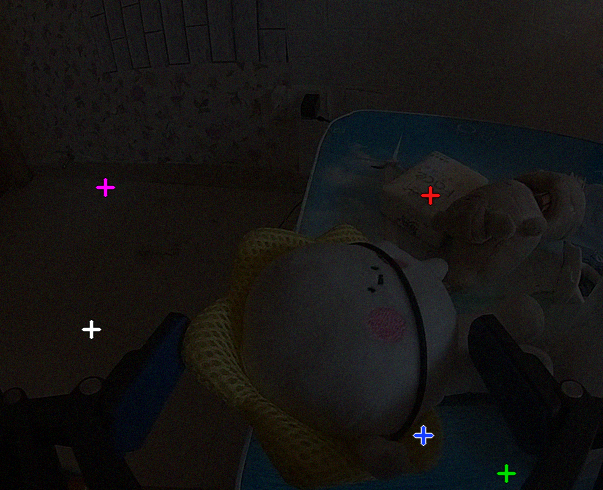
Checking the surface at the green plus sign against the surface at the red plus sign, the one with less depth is the surface at the green plus sign.
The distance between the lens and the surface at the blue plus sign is 8.0 cm.
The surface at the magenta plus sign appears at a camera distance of 119.4 cm.
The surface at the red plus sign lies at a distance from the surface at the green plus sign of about 16.0 cm.
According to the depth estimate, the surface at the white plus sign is 79.0 cm from the camera.
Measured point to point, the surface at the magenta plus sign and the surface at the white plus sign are 66.3 cm apart.
